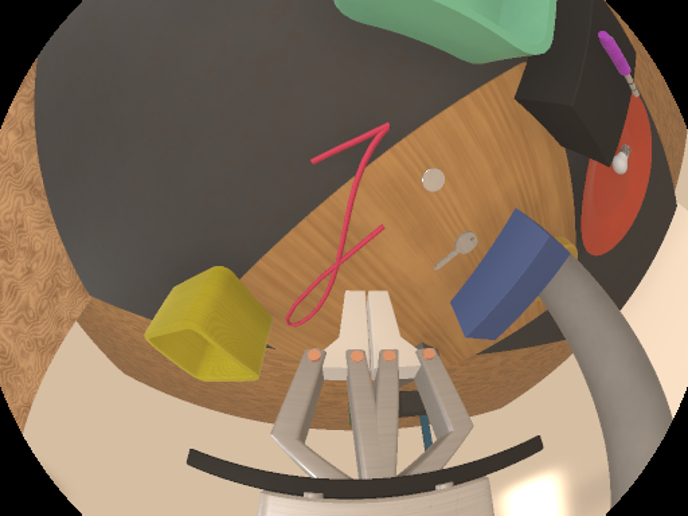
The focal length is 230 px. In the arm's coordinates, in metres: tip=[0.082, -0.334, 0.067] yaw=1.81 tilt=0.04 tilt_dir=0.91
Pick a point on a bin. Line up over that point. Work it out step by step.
Bin: at (218, 321)
Where the gripper would land: (356, 220)
Error right in the image ~ -0.117 m
Error up in the image ~ -0.063 m
Image right, in the arm's axes = (cos(yaw), sin(yaw)) = (cos(1.81), sin(1.81)) = (-0.237, 0.972)
Image up, in the arm's axes = (-sin(yaw), cos(yaw)) = (-0.972, -0.237)
Move = error right * image right + error up * image up = -0.117 * (-0.237, 0.972) + (-0.063) * (-0.972, -0.237) = (0.089, -0.099) m
New position = tip + move = (0.082, -0.334) + (0.089, -0.099) = (0.171, -0.433) m
Distance to move = sqrt(0.089**2 + (-0.099)**2) = 0.133 m
Lined up before moving (within 0.02 m)? 0.133 >= 0.02, so no
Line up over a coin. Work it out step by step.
Coin: at (433, 179)
Where the gripper would land: (356, 220)
Error right in the image ~ 0.057 m
Error up in the image ~ 0.038 m
Image right, in the arm's axes = (cos(yaw), sin(yaw)) = (cos(1.81), sin(1.81)) = (-0.237, 0.972)
Image up, in the arm's axes = (-sin(yaw), cos(yaw)) = (-0.972, -0.237)
Move = error right * image right + error up * image up = 0.057 * (-0.237, 0.972) + 0.038 * (-0.972, -0.237) = (-0.050, 0.046) m
New position = tip + move = (0.082, -0.334) + (-0.050, 0.046) = (0.032, -0.288) m
Distance to move = sqrt((-0.050)**2 + 0.046**2) = 0.068 m
Lined up before moving (within 0.02 m)? 0.068 >= 0.02, so no
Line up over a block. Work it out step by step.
Block: at (508, 278)
Where the gripper would land: (356, 220)
Error right in the image ~ 0.133 m
Error up in the image ~ -0.028 m
Image right, in the arm's axes = (cos(yaw), sin(yaw)) = (cos(1.81), sin(1.81)) = (-0.237, 0.972)
Image up, in the arm's axes = (-sin(yaw), cos(yaw)) = (-0.972, -0.237)
Move = error right * image right + error up * image up = 0.133 * (-0.237, 0.972) + (-0.028) * (-0.972, -0.237) = (-0.004, 0.136) m
New position = tip + move = (0.082, -0.334) + (-0.004, 0.136) = (0.078, -0.198) m
Distance to move = sqrt((-0.004)**2 + 0.136**2) = 0.136 m
Lined up before moving (within 0.02 m)? 0.136 >= 0.02, so no
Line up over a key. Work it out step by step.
Key: at (461, 247)
Where the gripper would land: (356, 220)
Error right in the image ~ 0.098 m
Error up in the image ~ -0.023 m
Image right, in the arm's axes = (cos(yaw), sin(yaw)) = (cos(1.81), sin(1.81)) = (-0.237, 0.972)
Image up, in the arm's axes = (-sin(yaw), cos(yaw)) = (-0.972, -0.237)
Move = error right * image right + error up * image up = 0.098 * (-0.237, 0.972) + (-0.023) * (-0.972, -0.237) = (-0.001, 0.101) m
New position = tip + move = (0.082, -0.334) + (-0.001, 0.101) = (0.081, -0.233) m
Distance to move = sqrt((-0.001)**2 + 0.101**2) = 0.101 m
Lined up before moving (within 0.02 m)? 0.101 >= 0.02, so no
